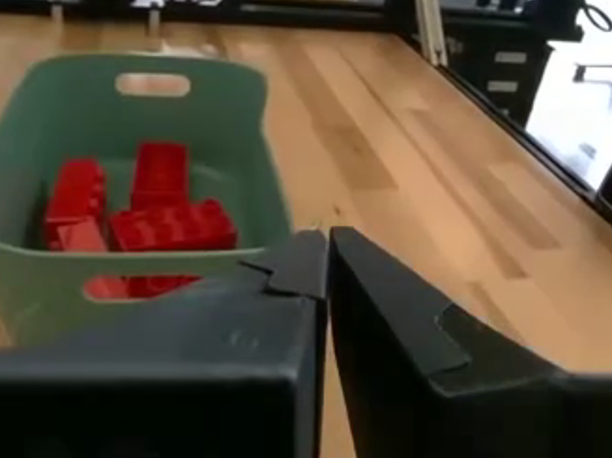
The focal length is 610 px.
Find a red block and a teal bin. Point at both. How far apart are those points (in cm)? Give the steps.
Red block: pixel (161, 159), depth ≈ 38.9 cm
Teal bin: pixel (83, 113), depth ≈ 39.4 cm
Difference in the image plane ≈ 6.0 cm
Depth difference = 39.4 - 38.9 = 0.5 cm
Distance = √(difference in the image plane² + depth difference²) = √(6.0² + 0.5²) = 6.0 cm
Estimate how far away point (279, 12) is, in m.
0.750
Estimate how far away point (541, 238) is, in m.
0.407
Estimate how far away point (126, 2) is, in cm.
69.9
